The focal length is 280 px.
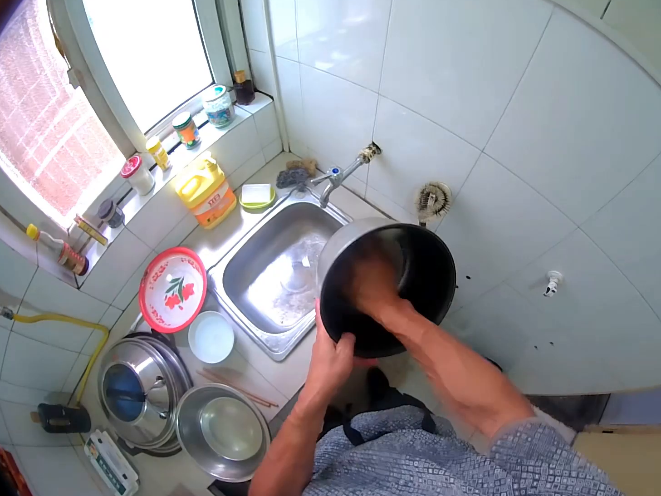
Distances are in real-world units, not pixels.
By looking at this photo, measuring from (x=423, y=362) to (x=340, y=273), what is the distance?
7.41 inches

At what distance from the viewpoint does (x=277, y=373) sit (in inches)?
26.75

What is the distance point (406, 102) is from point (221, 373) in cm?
111.3

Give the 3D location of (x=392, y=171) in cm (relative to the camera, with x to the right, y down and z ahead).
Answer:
(16.3, -20.7, 71.6)

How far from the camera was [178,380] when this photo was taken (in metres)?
0.661

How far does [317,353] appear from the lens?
40.4 centimetres

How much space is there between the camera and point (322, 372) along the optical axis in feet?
1.240

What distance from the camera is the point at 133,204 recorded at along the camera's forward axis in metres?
0.641

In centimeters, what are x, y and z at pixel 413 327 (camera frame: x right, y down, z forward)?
(12.0, 11.8, 38.7)

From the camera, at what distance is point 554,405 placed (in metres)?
1.097

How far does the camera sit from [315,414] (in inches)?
13.87

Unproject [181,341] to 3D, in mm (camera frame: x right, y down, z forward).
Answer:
(-448, 267, 706)

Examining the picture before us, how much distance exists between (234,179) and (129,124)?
1.375ft

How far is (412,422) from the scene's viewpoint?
1.517 ft

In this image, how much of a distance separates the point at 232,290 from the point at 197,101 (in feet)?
1.897

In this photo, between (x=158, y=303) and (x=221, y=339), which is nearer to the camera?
(x=221, y=339)

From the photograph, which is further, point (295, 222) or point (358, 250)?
point (295, 222)

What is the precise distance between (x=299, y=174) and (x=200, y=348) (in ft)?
1.985

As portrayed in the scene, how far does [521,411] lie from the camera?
243 millimetres

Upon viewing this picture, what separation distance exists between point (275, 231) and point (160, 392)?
24.34 inches

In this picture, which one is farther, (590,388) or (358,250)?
(590,388)
